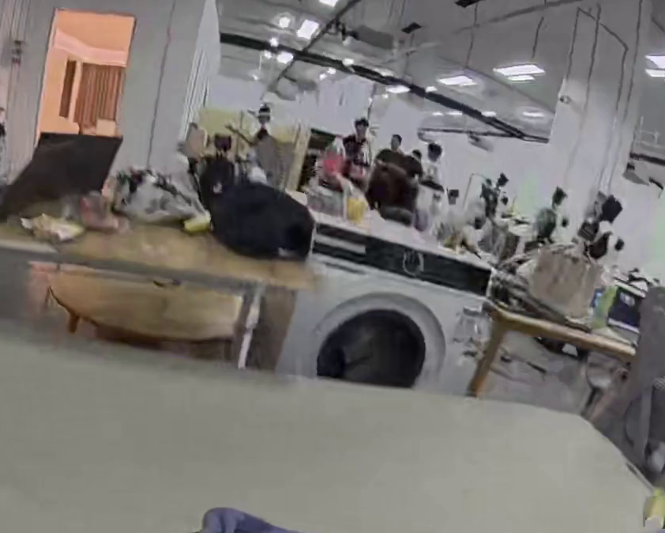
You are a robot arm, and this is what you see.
Operator: I'd like the distance from the camera to the point at (418,312). [meters]
Robot: 1.33m
Operator: Which sits closer to the camera, the point at (141,474) or the point at (139,110), in this frame?
Robot: the point at (141,474)
Operator: Find the real distance, not the image one, between the point at (139,110) and the point at (309,20). [meters]
Robot: 3.65m
Operator: Say the depth of the point at (525,495). [meters]
Robot: 0.74m
Operator: At what distance from the camera does the point at (130,331) appear? [meters]
Robot: 1.17m
Operator: What depth would a depth sensor at the camera report for the point at (309,20)? [meters]
Robot: 7.24m
